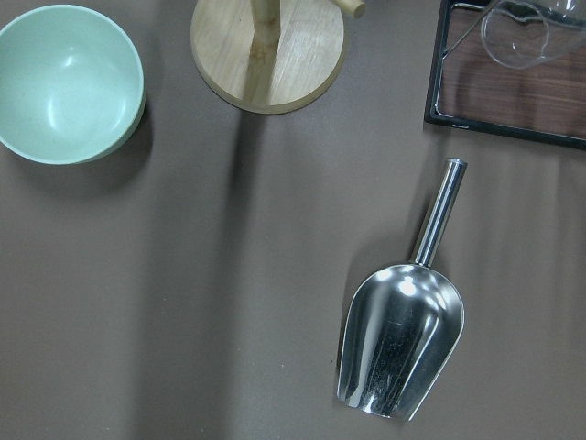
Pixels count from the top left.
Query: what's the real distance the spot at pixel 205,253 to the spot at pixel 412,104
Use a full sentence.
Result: The 3D distance between the spot at pixel 205,253 and the spot at pixel 412,104 comes to 9.6 in.
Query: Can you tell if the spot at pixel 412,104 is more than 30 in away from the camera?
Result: no
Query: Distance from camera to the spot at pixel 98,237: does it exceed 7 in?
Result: yes
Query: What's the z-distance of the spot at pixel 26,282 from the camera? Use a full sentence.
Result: Relative to the camera, the spot at pixel 26,282 sits at a depth of 15.3 in.
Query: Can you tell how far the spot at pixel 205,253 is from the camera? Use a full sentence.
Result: The z-distance from the camera to the spot at pixel 205,253 is 15.6 in.
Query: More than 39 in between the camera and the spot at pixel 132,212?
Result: no
